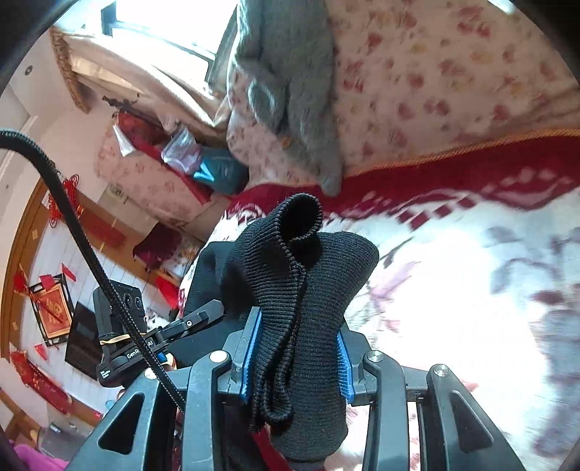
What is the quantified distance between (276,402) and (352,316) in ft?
0.51

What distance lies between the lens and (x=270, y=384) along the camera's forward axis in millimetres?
86

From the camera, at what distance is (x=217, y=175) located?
3.141 feet

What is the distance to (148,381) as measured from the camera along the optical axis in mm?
59

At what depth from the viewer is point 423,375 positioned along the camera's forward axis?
0.221 feet

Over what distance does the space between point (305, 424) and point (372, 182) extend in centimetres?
38.8

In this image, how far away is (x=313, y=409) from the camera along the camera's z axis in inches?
3.20

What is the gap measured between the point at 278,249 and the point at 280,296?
0.02 m

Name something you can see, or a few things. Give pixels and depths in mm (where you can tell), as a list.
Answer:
- pants (304,290): 97 mm
- gray garment (290,90): 380 mm
- pink flowered quilt (435,73)
- red-and-white floral blanket (471,272): 143 mm

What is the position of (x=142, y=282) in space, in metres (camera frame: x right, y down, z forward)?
(-1.311, 0.211, 1.662)

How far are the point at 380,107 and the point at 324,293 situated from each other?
13.91 inches

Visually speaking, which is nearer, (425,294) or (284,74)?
(425,294)

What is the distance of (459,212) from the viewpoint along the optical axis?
0.19m

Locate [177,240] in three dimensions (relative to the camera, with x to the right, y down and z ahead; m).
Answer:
(-0.794, -0.120, 1.417)

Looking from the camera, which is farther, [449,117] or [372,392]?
[449,117]

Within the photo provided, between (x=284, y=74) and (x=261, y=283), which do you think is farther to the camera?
(x=284, y=74)

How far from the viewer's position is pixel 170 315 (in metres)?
1.74

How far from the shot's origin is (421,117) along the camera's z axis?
245 mm
